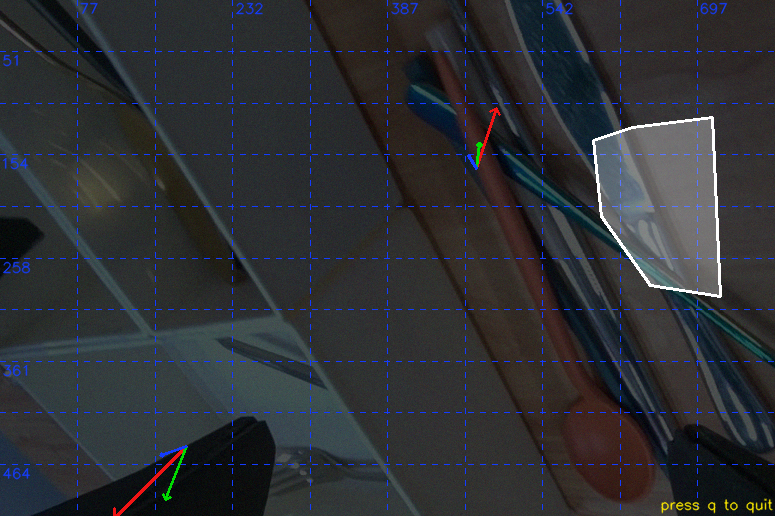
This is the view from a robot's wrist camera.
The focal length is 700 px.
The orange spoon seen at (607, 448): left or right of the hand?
right
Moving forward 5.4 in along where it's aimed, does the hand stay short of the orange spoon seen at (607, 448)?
no
